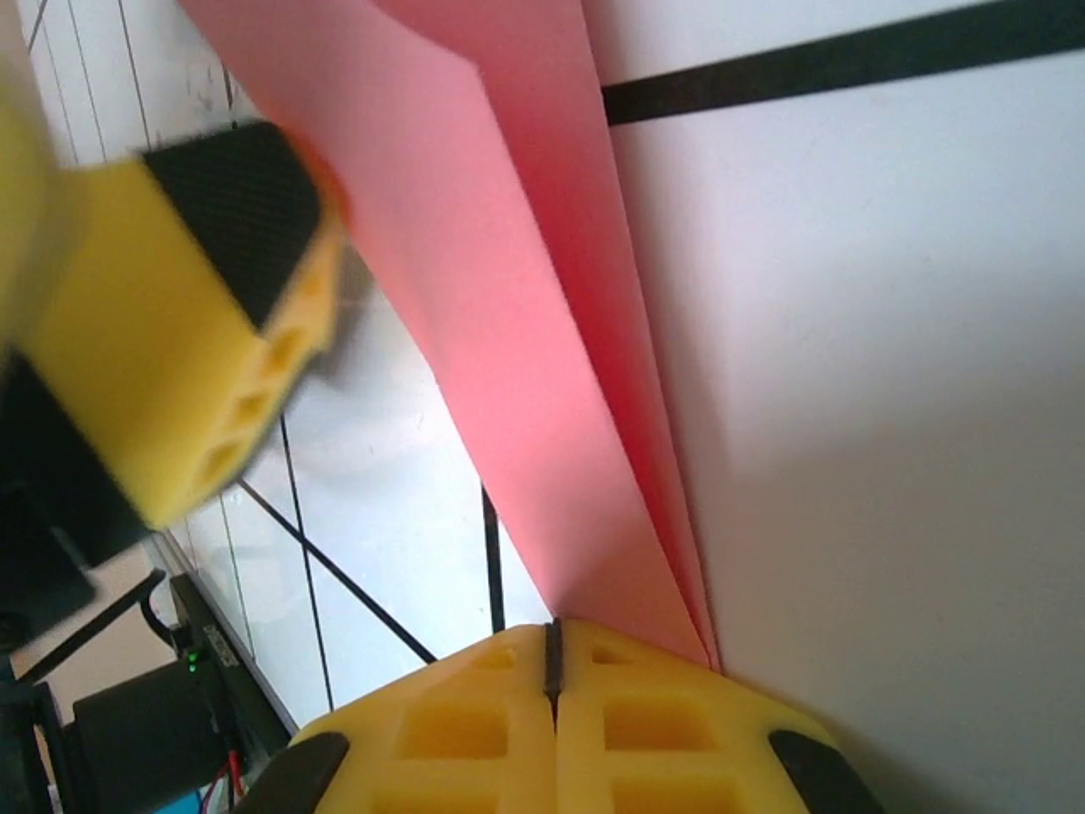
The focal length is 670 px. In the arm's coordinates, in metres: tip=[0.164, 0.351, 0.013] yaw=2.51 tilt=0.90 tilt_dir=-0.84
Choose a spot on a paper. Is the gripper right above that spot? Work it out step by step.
Paper: pixel (560, 340)
Where the gripper would land: (586, 645)
Gap right in the picture: about 0.004 m
Gap up in the picture: about 0.046 m
Picture right, in the arm's axes = (cos(yaw), sin(yaw)) = (cos(2.51), sin(2.51)) = (-0.807, 0.590)
Picture up, in the arm's axes = (-sin(yaw), cos(yaw)) = (-0.590, -0.807)
Move = gap right * picture right + gap up * picture up = 0.004 * (-0.807, 0.590) + 0.046 * (-0.590, -0.807) = (-0.030, -0.035) m
New position = tip + move = (0.164, 0.351) + (-0.030, -0.035) = (0.134, 0.316) m
Length of the move = sqrt((-0.030)^2 + (-0.035)^2) = 0.046 m
Lined up (within 0.02 m)? 0.046 >= 0.02, so no
